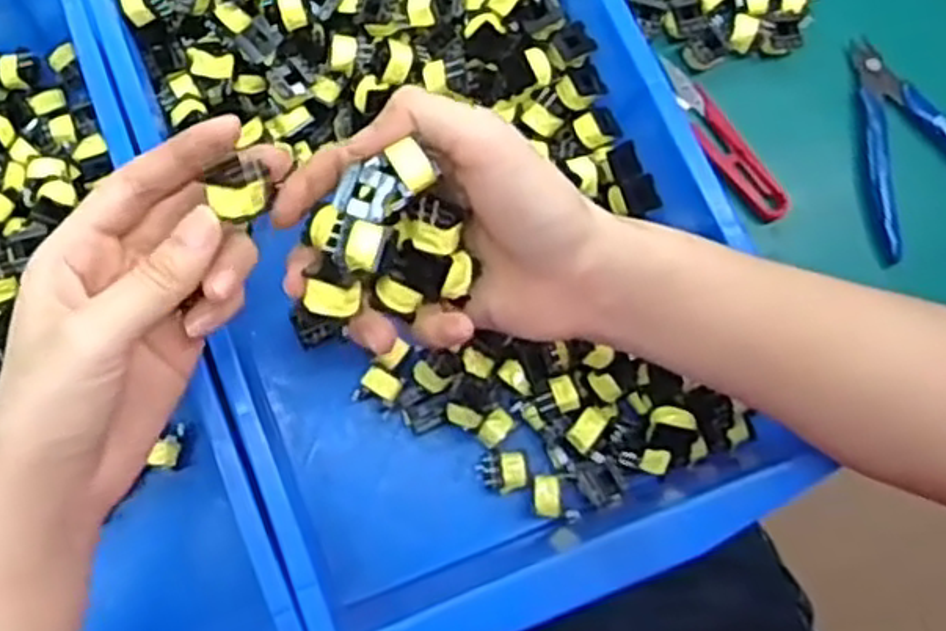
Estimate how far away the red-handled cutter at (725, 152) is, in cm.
51.3
